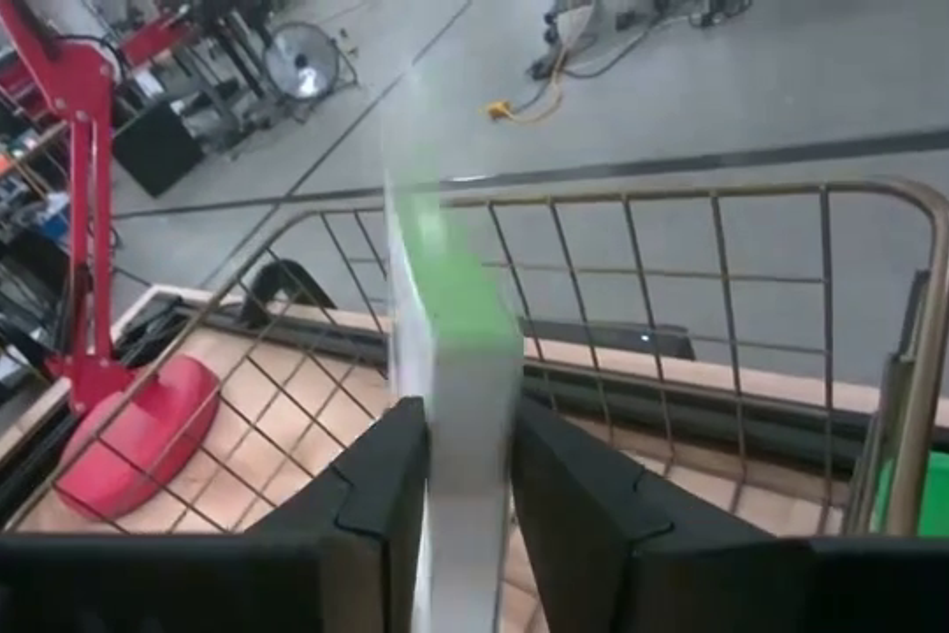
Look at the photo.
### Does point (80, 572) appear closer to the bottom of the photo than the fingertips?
yes

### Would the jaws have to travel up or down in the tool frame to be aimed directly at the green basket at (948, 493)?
down

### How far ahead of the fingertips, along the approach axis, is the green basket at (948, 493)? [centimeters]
approximately 2.8 cm

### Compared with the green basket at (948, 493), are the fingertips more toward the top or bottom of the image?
top

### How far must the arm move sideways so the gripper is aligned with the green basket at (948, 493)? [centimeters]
right: 13.0 cm

